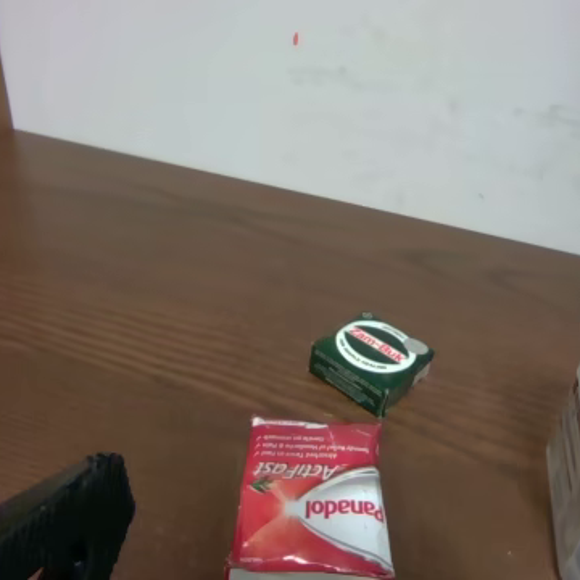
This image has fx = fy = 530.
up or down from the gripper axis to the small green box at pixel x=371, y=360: down
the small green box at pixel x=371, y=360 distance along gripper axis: 21.9 centimetres
